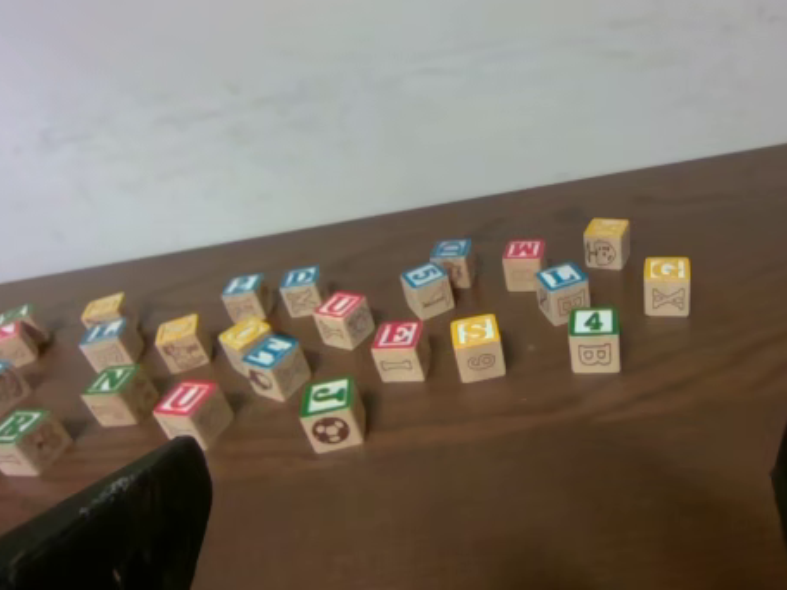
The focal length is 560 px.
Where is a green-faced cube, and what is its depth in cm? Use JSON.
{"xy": [26, 442], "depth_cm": 34.9}
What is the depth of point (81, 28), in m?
0.515
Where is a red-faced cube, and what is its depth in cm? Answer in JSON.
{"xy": [192, 409], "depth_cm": 34.3}
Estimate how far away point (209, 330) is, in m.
0.479
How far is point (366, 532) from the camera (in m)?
0.283
